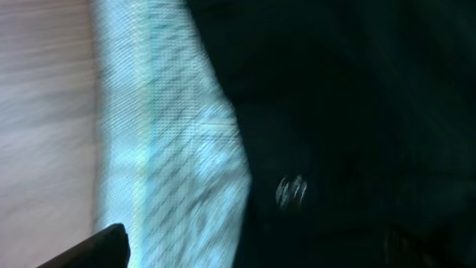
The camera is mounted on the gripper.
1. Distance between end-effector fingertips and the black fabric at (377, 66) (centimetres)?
13.6 centimeters
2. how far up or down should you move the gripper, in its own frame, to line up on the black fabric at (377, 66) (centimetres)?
up by 3.2 centimeters
